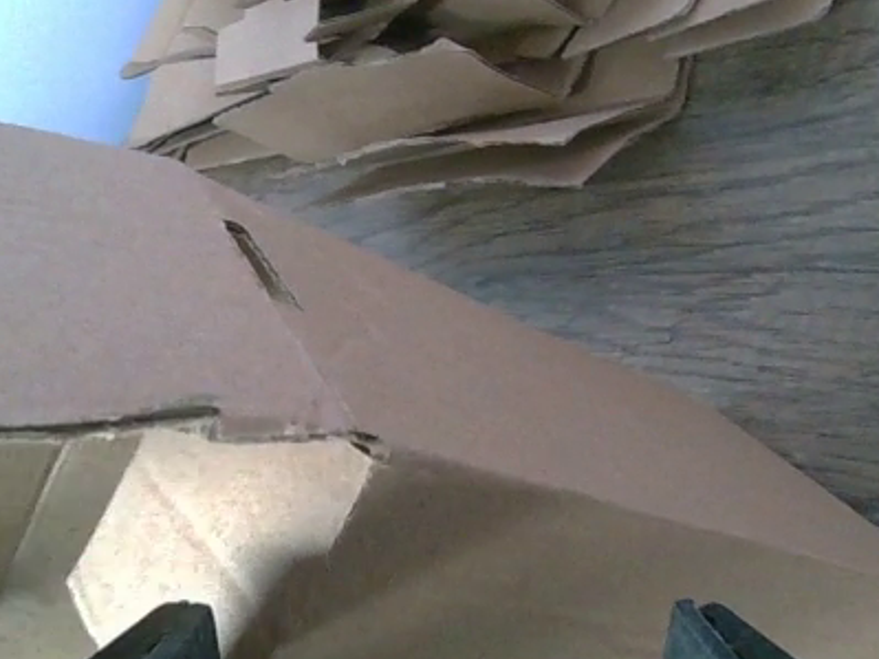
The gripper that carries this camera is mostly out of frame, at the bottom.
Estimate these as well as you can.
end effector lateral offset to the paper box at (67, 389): 0.035 m left
